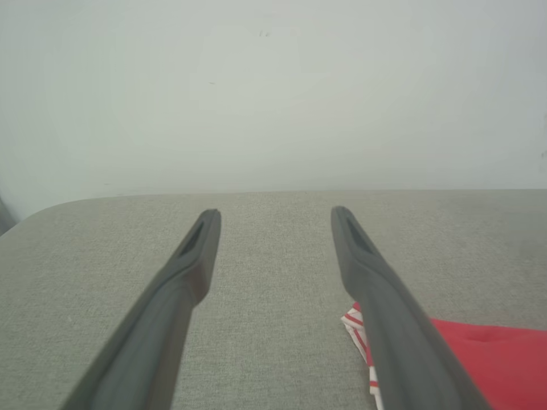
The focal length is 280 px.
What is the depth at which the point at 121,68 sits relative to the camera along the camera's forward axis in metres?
0.56

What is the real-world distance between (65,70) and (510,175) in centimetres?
107.9

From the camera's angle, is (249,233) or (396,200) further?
(396,200)

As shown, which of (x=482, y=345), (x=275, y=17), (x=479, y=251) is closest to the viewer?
(x=482, y=345)

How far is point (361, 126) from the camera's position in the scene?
62.6 cm

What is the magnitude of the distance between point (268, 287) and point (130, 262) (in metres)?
0.17

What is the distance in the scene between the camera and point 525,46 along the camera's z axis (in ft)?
1.79

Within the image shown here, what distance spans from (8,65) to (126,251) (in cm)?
51.9

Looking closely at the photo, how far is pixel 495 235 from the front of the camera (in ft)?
1.22

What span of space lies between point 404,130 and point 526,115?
0.31 meters

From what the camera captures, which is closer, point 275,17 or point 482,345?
point 482,345

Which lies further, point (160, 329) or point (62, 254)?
point (62, 254)

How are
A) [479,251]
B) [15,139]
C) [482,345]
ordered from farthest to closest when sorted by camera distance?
[15,139] → [479,251] → [482,345]

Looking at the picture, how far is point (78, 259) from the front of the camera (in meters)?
0.35

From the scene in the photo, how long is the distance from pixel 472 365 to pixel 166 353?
25.9 cm

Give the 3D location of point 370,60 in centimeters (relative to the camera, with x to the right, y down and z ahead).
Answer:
(19.8, -29.9, 55.4)

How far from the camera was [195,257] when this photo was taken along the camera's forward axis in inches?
3.22

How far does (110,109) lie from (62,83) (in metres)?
0.10

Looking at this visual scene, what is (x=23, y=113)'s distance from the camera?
0.60 m

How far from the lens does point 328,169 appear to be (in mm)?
678

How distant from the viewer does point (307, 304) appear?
0.28 m

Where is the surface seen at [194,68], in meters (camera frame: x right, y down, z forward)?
(-0.159, -0.274, 0.558)

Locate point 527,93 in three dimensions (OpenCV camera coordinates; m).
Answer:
(0.593, -0.261, 0.595)
